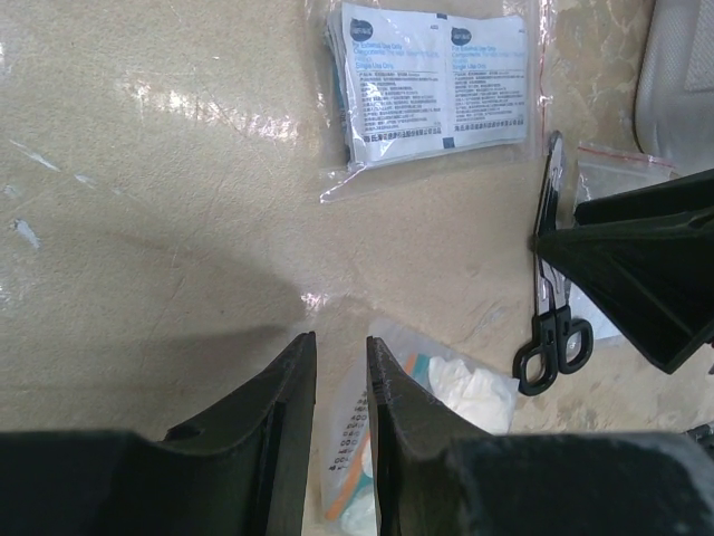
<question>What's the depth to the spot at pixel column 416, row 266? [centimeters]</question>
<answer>It's 19.1 cm away.</answer>
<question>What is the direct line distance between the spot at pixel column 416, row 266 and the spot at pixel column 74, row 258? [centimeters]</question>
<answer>Somewhere around 12.6 cm.</answer>
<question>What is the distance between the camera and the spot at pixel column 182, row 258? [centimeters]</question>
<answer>Its depth is about 13.7 cm.</answer>
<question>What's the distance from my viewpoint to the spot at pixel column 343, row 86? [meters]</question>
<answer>Estimated at 0.145 m.</answer>
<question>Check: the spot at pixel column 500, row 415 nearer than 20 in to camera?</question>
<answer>Yep.</answer>
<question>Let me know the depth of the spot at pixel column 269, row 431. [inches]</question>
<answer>About 3.2 in from the camera.</answer>
